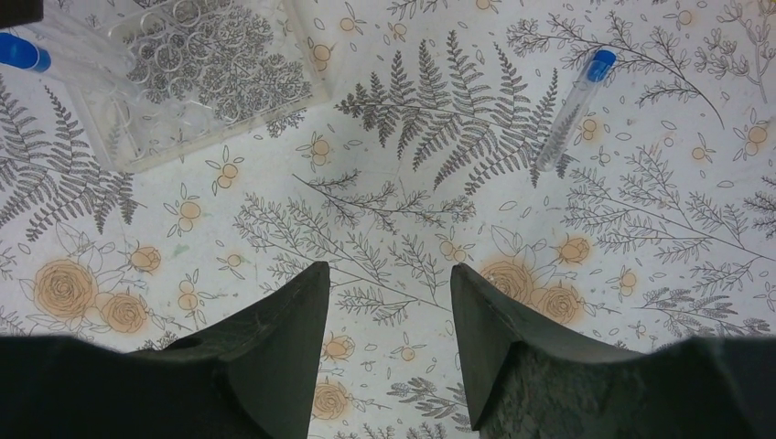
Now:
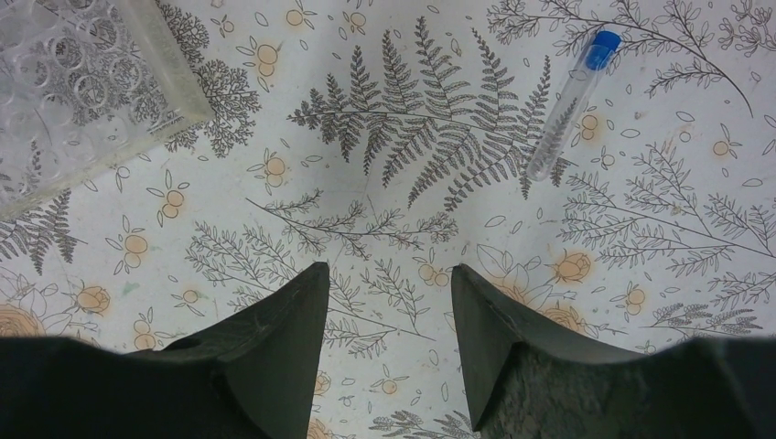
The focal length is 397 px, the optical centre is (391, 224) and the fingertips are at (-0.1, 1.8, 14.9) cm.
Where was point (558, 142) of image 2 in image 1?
[563, 140]
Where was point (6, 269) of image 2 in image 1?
[71, 227]
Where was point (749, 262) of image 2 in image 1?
[724, 253]
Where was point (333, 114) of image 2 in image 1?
[374, 106]
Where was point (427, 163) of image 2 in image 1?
[452, 152]
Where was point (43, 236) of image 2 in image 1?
[108, 198]
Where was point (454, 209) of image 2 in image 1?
[473, 193]
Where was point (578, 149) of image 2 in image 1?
[580, 147]
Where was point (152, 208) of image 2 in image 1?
[208, 179]
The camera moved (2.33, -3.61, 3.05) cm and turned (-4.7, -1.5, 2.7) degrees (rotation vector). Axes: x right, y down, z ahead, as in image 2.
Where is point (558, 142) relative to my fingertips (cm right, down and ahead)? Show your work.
Match in image 1: (563, 140)
Lens distortion: small
Corrected for the turn = (563, 140) rotated by (4.7, 1.5, -2.7) degrees = (574, 95)
Shift in y = 95 - 142 = -47 px
Pixels from centre = 95 - 224 = -129 px
Depth = (focal length * move down - pixels from centre * move ahead) / shift = (397 * (-3.61) - (-129) * 3.05) / (-47) = (-1433.17 - (-393.45)) / (-47) = -1039.72 / (-47) = 22.1 cm
Right of the camera = (x - centre x) * depth / focal length = (558 - 391) * 22.1 / 397 = 9.3 cm
Down from the camera = (y - centre y) * depth / focal length = (142 - 224) * 22.1 / 397 = -4.6 cm
Offset = (right, down, depth) - fingertips = (9.3, -4.6, 22.1) - (-0.1, 1.8, 14.9) = (9.4, -6.4, 7.2) cm
Between the fingers? no
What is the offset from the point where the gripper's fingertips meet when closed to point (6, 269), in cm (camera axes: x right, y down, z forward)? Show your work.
Match in image 1: (71, 227)
Lens distortion: small
Corrected for the turn = (71, 227) rotated by (4.7, 1.5, -2.7) degrees = (87, 209)
Shift in x = 87 - 6 = 81 px
Pixels from centre = 87 - 391 = -304 px
Depth = (focal length * move right - pixels from centre * move ahead) / shift = (397 * 2.33 - (-304) * 3.05) / 81 = (925.01 - (-927.2)) / 81 = 1852.21 / 81 = 22.9 cm
Right of the camera ≈ -22.5 cm
Down from the camera ≈ 2.6 cm
Offset = (right, down, depth) - fingertips = (-22.5, 2.6, 22.9) - (-0.1, 1.8, 14.9) = (-22.4, 0.8, 8.0) cm
Between the fingers? no
